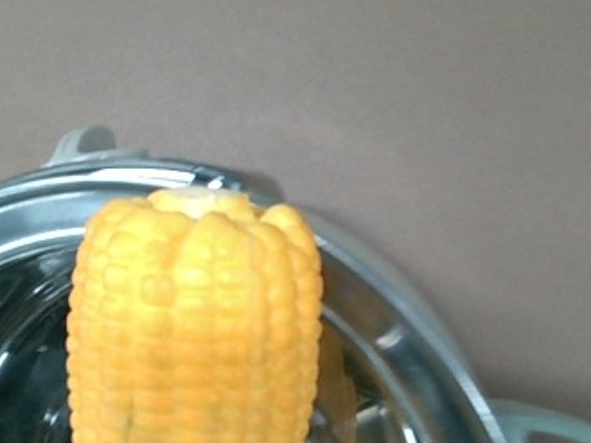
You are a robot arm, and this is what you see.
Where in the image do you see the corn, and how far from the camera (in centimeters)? x=191, y=399, 11.9 centimeters
